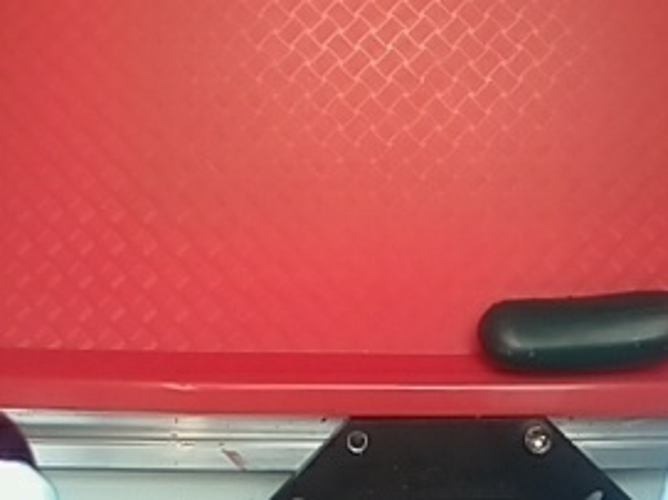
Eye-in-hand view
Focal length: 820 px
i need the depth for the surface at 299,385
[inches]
10.8 inches
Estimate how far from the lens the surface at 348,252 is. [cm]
28.9 centimeters
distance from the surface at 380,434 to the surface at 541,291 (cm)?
7.4 centimeters
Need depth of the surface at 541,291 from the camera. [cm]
28.8 centimeters
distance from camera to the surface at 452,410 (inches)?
10.7 inches
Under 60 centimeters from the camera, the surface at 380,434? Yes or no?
yes
